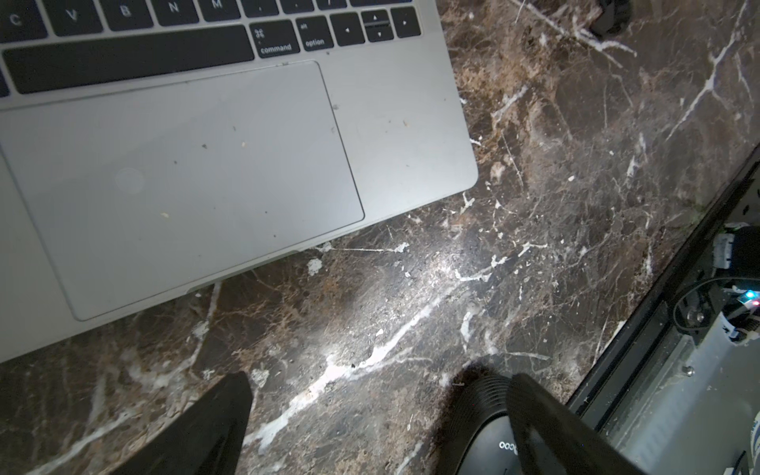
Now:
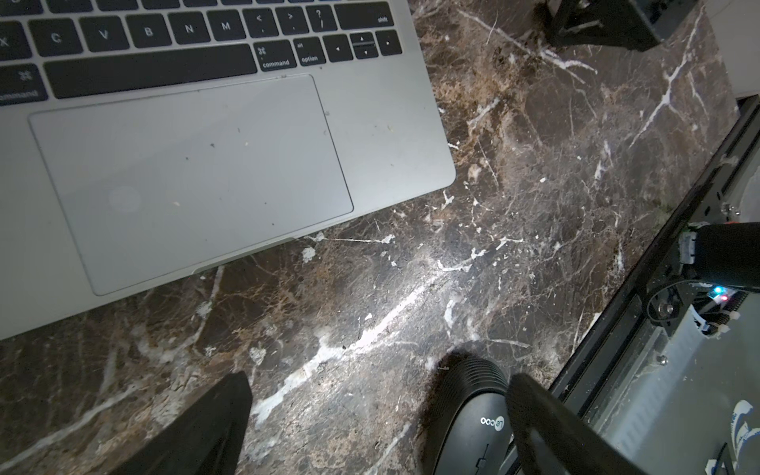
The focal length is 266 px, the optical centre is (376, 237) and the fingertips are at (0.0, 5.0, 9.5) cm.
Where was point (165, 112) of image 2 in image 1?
[148, 107]
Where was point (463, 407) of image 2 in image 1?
[482, 430]
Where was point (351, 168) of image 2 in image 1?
[361, 169]
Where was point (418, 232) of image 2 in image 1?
[434, 239]
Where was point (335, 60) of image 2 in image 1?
[344, 44]
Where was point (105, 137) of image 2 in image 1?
[79, 138]
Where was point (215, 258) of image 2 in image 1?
[210, 276]
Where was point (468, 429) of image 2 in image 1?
[485, 453]
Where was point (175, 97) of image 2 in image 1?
[159, 91]
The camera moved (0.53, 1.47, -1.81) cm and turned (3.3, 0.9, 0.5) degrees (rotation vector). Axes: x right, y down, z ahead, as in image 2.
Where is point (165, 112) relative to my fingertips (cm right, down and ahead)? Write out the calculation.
In image 1: (148, 107)
Lens distortion: small, but non-square pixels can throw off triangulation
Depth by eye ≈ 14.0 cm
Right of the camera ≈ -11.1 cm
Down from the camera ≈ -6.2 cm
Offset = (right, down, depth) − fingertips = (-11.1, -6.2, 14.0) − (0.0, 5.0, 9.5) = (-11.1, -11.2, 4.5) cm
Between the fingers? no
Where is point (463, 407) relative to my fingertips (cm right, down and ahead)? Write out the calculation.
In image 1: (482, 430)
Lens distortion: small
Corrected for the turn = (482, 430) rotated by (-3.3, -0.9, -0.5) degrees = (484, 452)
Parallax in y = 452 − 407 = 45 px
Pixels from centre = 452 − 237 = 215 px
Depth = (focal length × move down − pixels from centre × move ahead) ÷ parallax = (266 × 1.47 − 215 × (-1.81)) ÷ 45 = (391.02 − (-389.15)) ÷ 45 = 780.17 ÷ 45 = 17.3 cm
Right of the camera ≈ 5.7 cm
Down from the camera ≈ 10.4 cm
Offset = (right, down, depth) − fingertips = (5.7, 10.4, 17.3) − (0.0, 5.0, 9.5) = (5.7, 5.4, 7.8) cm
Between the fingers? no
